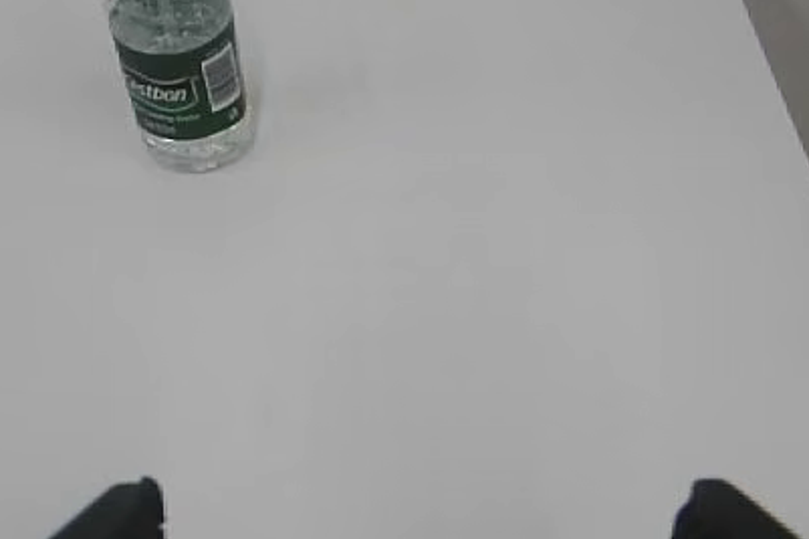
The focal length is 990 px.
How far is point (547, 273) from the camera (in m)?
0.47
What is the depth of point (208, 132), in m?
0.50
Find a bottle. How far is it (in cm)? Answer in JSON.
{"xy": [166, 1], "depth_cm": 45.0}
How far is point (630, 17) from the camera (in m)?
0.61
